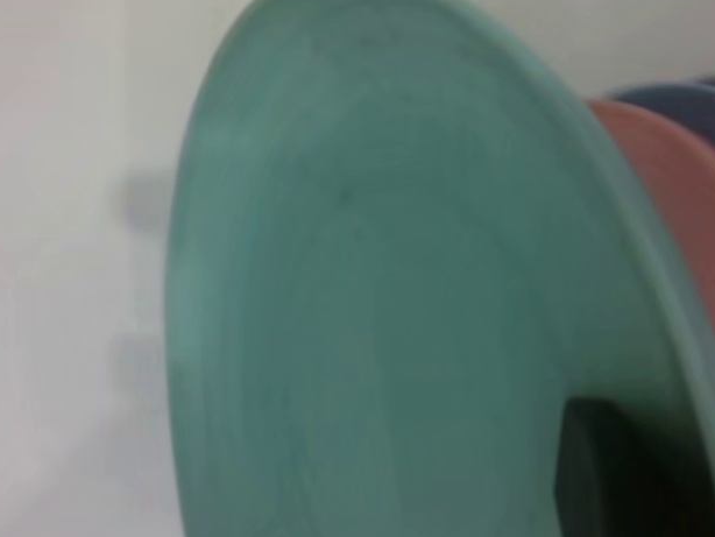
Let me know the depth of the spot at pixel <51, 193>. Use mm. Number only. 314
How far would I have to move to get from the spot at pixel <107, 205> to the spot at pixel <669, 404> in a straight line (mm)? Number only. 264
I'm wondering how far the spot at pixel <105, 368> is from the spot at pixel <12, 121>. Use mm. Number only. 116
